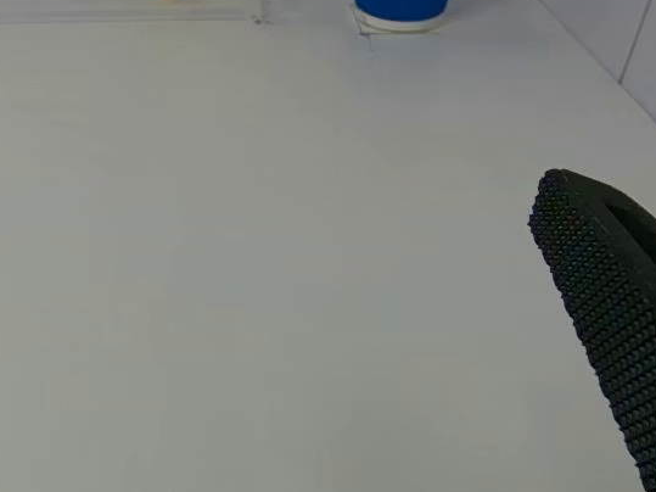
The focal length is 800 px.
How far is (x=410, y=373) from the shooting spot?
0.968ft

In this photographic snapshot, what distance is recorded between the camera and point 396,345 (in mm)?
305

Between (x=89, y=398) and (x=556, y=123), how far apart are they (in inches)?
11.52

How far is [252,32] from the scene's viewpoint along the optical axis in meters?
0.509

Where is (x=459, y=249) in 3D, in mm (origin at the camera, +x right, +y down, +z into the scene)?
(54, 1, 354)

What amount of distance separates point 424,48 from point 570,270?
404mm

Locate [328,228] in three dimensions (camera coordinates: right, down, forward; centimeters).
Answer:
(-0.1, -0.8, 35.6)

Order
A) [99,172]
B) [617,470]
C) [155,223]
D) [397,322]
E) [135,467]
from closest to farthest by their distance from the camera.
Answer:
[135,467] → [617,470] → [397,322] → [155,223] → [99,172]

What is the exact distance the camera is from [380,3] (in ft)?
1.673

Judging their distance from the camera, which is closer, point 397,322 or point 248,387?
point 248,387

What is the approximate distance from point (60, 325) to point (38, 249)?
0.049 meters

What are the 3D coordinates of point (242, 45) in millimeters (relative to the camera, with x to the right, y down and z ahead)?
(-54, -125, 492)

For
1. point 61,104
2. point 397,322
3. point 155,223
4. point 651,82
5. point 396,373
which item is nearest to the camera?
point 396,373

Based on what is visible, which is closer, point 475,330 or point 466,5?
point 475,330

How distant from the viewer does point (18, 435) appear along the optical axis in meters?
0.251

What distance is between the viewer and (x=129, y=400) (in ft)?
0.879

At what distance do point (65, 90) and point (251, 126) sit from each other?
11.1 centimetres

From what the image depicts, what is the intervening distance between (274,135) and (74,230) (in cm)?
12.3

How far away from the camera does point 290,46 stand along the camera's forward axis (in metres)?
0.493

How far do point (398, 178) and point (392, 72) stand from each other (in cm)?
10.9

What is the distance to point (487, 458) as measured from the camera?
270 mm

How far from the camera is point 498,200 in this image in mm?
385

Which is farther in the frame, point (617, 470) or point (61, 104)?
point (61, 104)
